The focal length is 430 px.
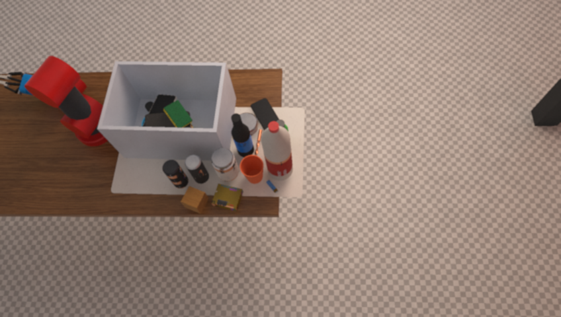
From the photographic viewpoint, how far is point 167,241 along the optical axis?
221.3cm

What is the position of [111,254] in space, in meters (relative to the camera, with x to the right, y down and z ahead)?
(-0.857, 0.488, 2.202)

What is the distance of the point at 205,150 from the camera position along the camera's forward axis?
1458 mm

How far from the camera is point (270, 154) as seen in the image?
1.305 metres

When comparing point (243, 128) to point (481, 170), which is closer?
point (243, 128)

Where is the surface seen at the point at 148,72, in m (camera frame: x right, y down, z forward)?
(-0.456, -0.296, 1.498)

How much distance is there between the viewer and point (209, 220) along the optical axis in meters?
2.244

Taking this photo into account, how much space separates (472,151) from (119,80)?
179.3cm

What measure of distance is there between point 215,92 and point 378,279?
1.183 meters

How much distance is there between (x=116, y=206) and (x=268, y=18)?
1739 mm

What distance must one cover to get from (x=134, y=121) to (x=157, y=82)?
0.584 feet

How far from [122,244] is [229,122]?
42.96 inches

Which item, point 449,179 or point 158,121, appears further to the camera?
point 449,179

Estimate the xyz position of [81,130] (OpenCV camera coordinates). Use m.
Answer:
(-0.674, -0.095, 1.471)

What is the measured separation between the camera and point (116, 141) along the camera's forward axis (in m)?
1.439

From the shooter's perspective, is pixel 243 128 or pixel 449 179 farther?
pixel 449 179

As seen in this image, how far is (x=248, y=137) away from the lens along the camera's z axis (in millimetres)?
1425

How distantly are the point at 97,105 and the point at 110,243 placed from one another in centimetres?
98.4

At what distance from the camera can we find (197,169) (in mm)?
1392

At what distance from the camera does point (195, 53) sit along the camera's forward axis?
2.698m

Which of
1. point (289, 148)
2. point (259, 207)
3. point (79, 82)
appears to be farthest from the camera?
point (79, 82)

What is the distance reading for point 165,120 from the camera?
1476 mm

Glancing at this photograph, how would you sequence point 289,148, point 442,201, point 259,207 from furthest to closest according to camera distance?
point 442,201, point 259,207, point 289,148
